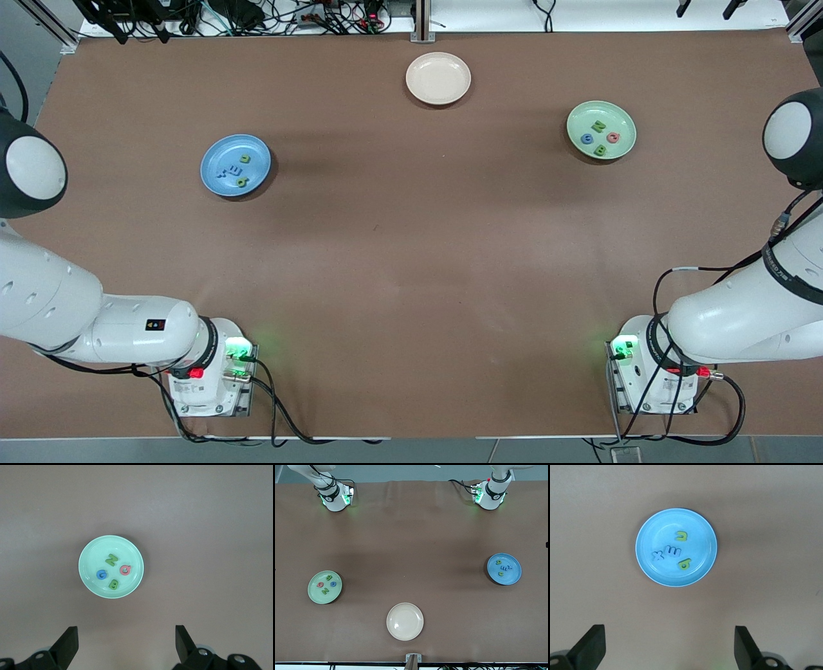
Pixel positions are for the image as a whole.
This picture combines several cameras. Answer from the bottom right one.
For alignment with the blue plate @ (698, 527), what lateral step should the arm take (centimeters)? Probably 4.7 cm to the right.
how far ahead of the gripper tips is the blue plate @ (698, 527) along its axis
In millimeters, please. That'd be 392 mm.
